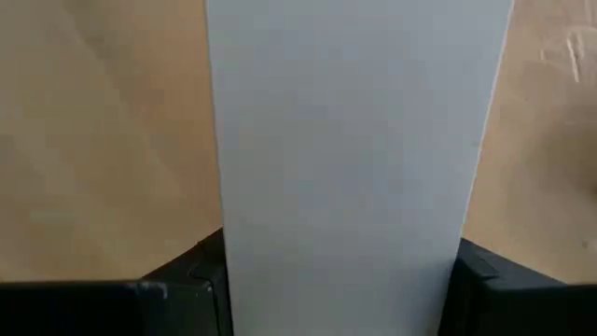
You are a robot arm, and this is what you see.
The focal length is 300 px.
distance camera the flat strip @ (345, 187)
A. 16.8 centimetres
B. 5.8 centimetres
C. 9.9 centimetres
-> B. 5.8 centimetres
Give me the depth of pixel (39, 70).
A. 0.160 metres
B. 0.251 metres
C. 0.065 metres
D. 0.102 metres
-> D. 0.102 metres
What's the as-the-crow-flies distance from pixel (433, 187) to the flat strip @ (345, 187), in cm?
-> 1.7 centimetres.
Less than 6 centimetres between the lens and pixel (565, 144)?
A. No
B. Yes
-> A. No
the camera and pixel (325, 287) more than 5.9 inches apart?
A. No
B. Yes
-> A. No
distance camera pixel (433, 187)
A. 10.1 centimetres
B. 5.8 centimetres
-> B. 5.8 centimetres
